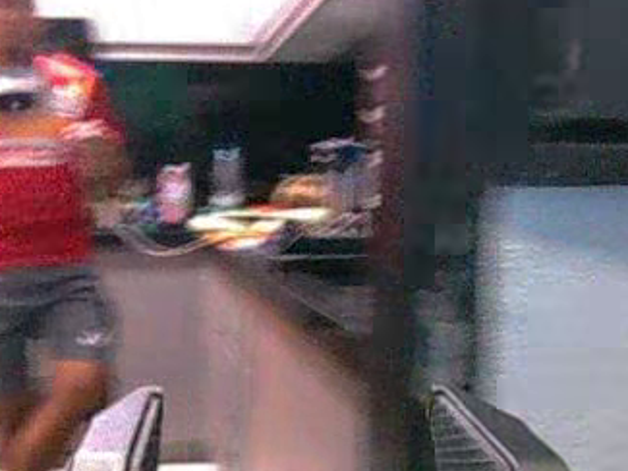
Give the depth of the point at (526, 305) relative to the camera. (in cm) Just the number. 46.8
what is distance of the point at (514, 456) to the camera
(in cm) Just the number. 8.9
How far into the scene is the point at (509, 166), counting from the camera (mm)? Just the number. 467
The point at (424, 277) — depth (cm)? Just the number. 47.1
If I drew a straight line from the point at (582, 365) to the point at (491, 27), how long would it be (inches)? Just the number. 7.9
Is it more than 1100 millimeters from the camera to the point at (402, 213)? No
